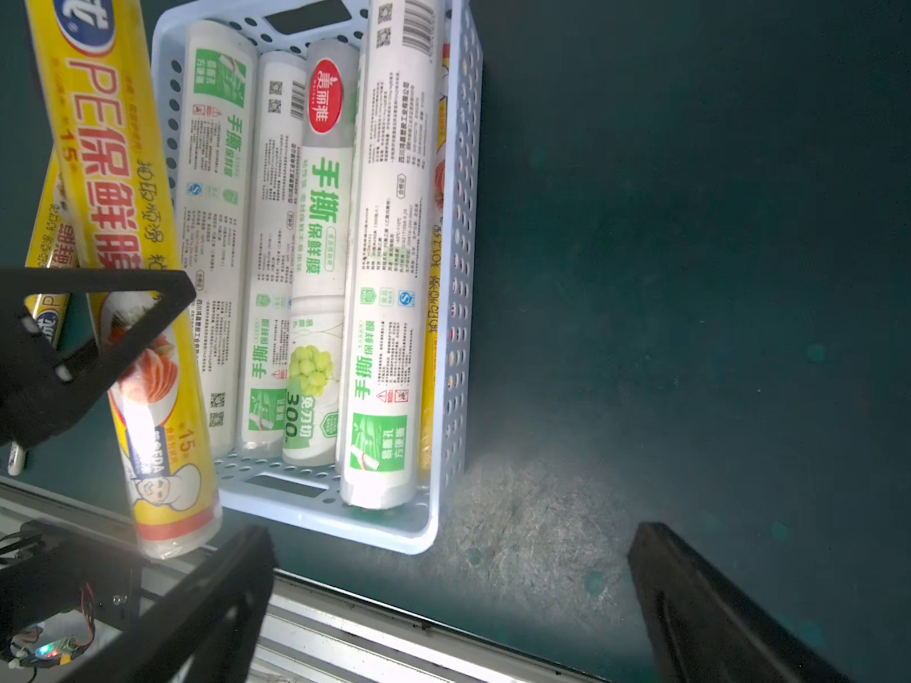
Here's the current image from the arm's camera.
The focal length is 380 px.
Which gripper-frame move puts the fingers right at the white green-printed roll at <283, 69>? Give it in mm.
126 millimetres left, 128 millimetres up, 290 millimetres forward
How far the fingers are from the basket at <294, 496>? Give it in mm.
196 millimetres
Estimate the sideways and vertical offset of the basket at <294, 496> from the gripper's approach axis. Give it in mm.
99 millimetres left, 118 millimetres down
